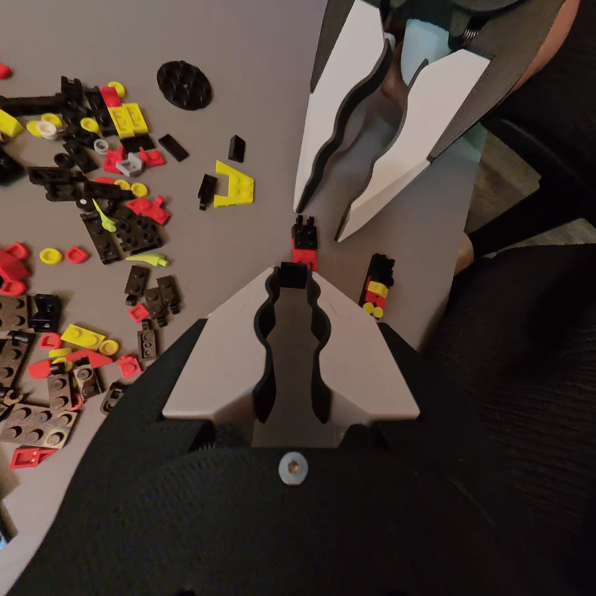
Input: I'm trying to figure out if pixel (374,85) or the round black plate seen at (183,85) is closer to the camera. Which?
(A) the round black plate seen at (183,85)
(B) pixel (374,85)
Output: B
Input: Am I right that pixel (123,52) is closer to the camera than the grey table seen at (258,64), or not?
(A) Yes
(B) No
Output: A
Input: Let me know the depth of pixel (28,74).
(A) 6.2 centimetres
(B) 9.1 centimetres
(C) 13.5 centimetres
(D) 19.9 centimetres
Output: C
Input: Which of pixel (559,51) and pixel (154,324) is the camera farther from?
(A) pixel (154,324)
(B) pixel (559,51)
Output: B
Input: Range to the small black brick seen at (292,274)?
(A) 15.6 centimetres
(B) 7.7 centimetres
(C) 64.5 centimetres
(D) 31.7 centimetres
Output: A
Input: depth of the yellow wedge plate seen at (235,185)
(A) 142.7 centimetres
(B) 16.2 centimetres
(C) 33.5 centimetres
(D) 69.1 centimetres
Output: B
